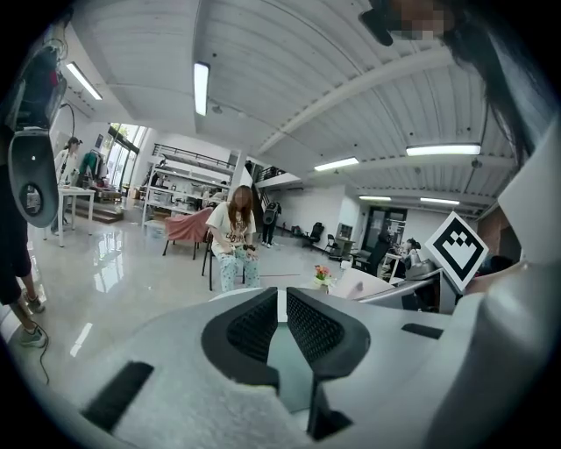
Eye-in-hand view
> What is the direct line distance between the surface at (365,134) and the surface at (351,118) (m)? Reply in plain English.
Close to 0.49 m.
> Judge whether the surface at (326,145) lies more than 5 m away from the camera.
Nope
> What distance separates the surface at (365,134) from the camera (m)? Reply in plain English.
Approximately 1.97 m.
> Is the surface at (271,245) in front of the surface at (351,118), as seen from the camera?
Nope
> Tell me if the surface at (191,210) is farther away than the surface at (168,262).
Yep
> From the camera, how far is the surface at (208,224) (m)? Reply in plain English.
Estimated at 1.19 m.
